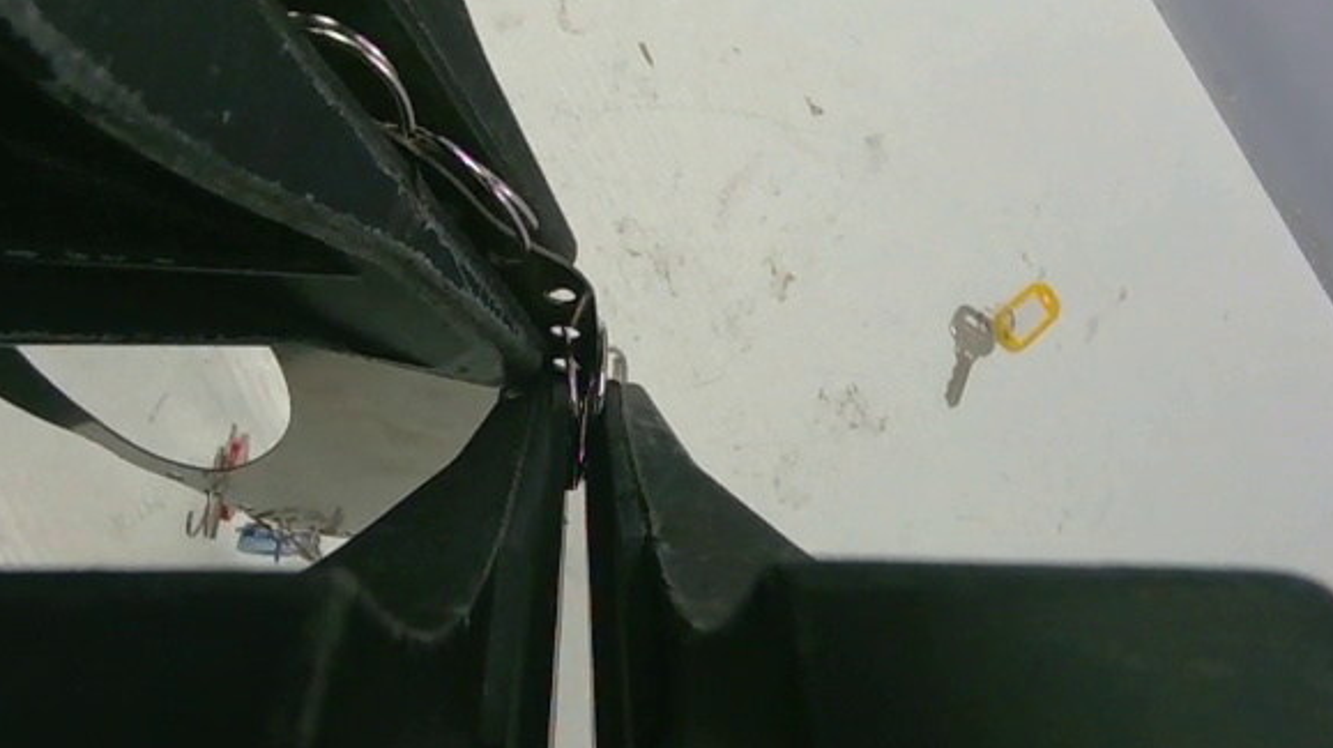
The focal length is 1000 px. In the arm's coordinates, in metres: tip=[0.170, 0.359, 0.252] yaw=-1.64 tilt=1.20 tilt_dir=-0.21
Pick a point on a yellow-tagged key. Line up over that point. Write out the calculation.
Yellow-tagged key: at (1037, 293)
Going straight down, the gripper lands at: (353, 507)
Error right in the picture: about 0.345 m
Error up in the picture: about 0.118 m
Picture right, in the arm's axes = (cos(yaw), sin(yaw)) = (cos(-1.64), sin(-1.64)) = (-0.069, -0.998)
Picture up, in the arm's axes = (-sin(yaw), cos(yaw)) = (0.998, -0.069)
Move = error right * picture right + error up * picture up = 0.345 * (-0.069, -0.998) + 0.118 * (0.998, -0.069) = (0.094, -0.352) m
New position = tip + move = (0.170, 0.359) + (0.094, -0.352) = (0.264, 0.007) m
Length of the move = sqrt(0.094^2 + (-0.352)^2) = 0.364 m
Lined up before moving (within 0.02 m)? 0.364 >= 0.02, so no
